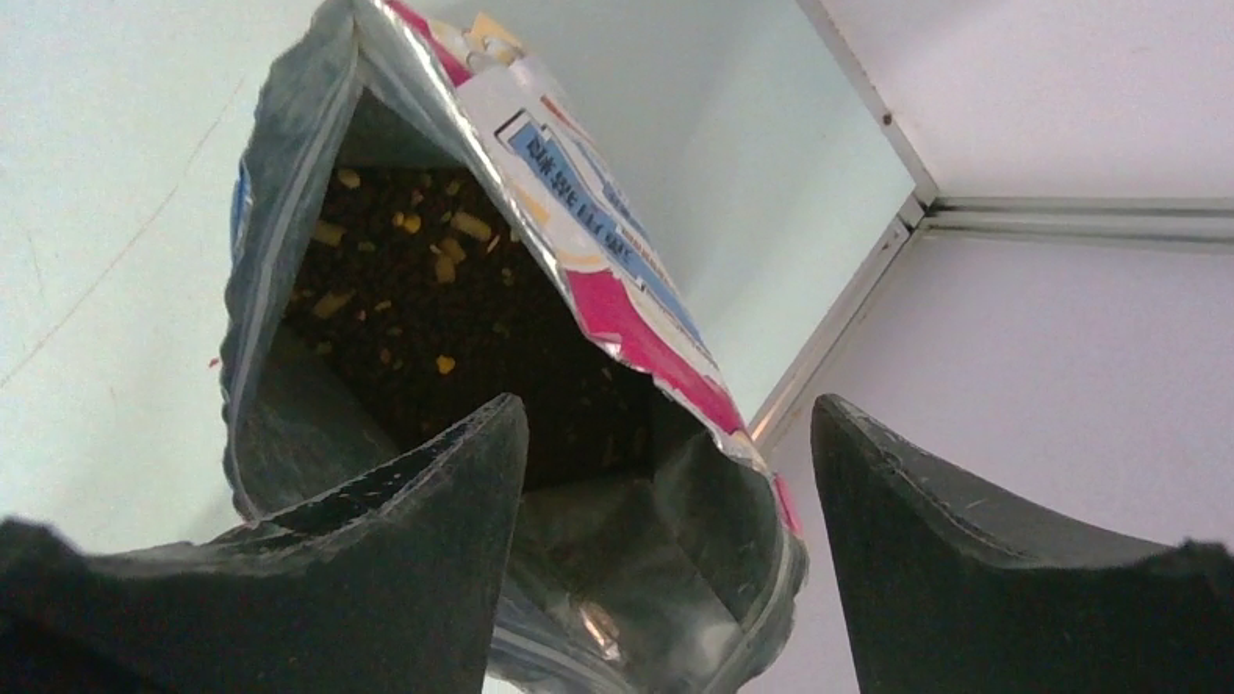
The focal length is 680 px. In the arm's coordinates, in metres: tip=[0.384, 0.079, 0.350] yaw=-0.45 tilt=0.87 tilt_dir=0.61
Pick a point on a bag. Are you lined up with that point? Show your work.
Bag: at (449, 279)
Going straight down, the gripper lands at: (443, 293)
Error right in the picture ≈ 0.003 m
Error up in the picture ≈ 0.008 m
Picture right, in the arm's axes = (cos(yaw), sin(yaw)) = (cos(-0.45), sin(-0.45)) = (0.900, -0.435)
Picture up, in the arm's axes = (-sin(yaw), cos(yaw)) = (0.435, 0.900)
Move = error right * picture right + error up * picture up = 0.003 * (0.900, -0.435) + 0.008 * (0.435, 0.900) = (0.006, 0.006) m
New position = tip + move = (0.384, 0.079) + (0.006, 0.006) = (0.390, 0.085) m
Length of the move = sqrt(0.006^2 + 0.006^2) = 0.008 m
Lined up (within 0.02 m)? 0.008 < 0.02, so yes
